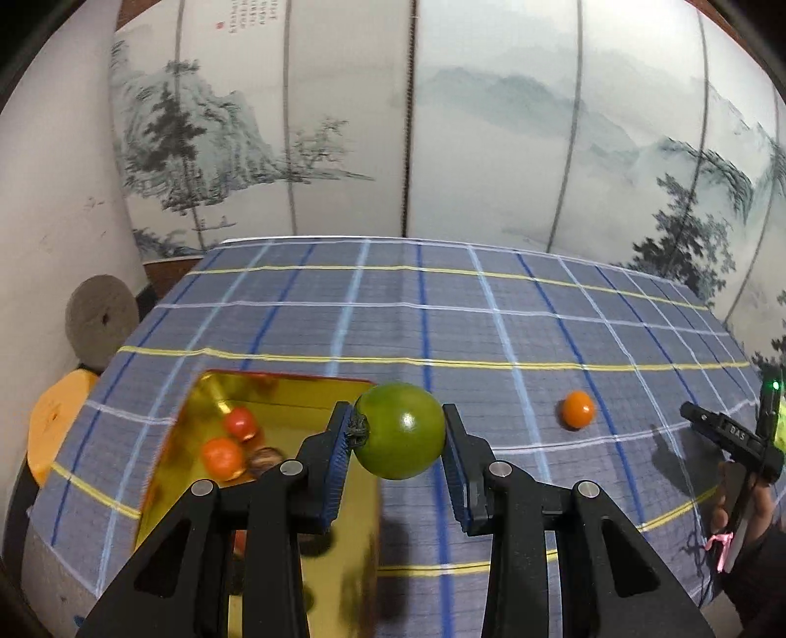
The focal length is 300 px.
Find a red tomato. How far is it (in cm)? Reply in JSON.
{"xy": [241, 423], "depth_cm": 23.8}
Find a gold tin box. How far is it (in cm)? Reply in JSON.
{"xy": [290, 393], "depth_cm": 26.9}
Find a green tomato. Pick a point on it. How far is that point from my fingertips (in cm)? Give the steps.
Where the fingertips would meet: pixel (393, 410), depth ≈ 13.1 cm
Green tomato: pixel (401, 430), depth ≈ 9.5 cm
Forward = object depth − fingertip depth = 9.5 − 13.1 = -3.6 cm
Right of the fingertips ≈ 0.2 cm
Down from the fingertips ≈ -0.3 cm
Total distance = √(forward² + right² + down²) = √((-3.6)² + 0.2² + (-0.3)²) = 3.6 cm
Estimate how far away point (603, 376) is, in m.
0.326
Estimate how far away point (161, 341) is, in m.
0.348
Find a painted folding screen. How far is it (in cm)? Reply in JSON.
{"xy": [344, 123], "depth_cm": 79.2}
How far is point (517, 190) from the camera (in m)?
0.811
